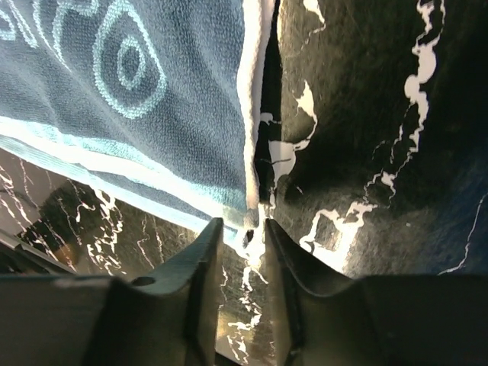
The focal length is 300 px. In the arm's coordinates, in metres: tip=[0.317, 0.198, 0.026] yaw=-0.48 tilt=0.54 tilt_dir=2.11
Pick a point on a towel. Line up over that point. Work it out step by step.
Towel: pixel (131, 98)
Where the gripper would land: (251, 214)
Gap right in the image: about -0.057 m
Gap up in the image: about 0.056 m
Image right, in the arm's axes = (cos(yaw), sin(yaw)) = (cos(-0.48), sin(-0.48)) = (0.887, -0.462)
Image up, in the arm's axes = (-sin(yaw), cos(yaw)) = (0.462, 0.887)
Move = gap right * image right + gap up * image up = -0.057 * (0.887, -0.462) + 0.056 * (0.462, 0.887) = (-0.025, 0.076) m
Goal = tip + move = (0.317, 0.198) + (-0.025, 0.076) = (0.292, 0.274) m
Distance to move = sqrt((-0.025)^2 + 0.076^2) = 0.080 m
Lined up before moving (within 0.02 m)? 0.080 >= 0.02, so no
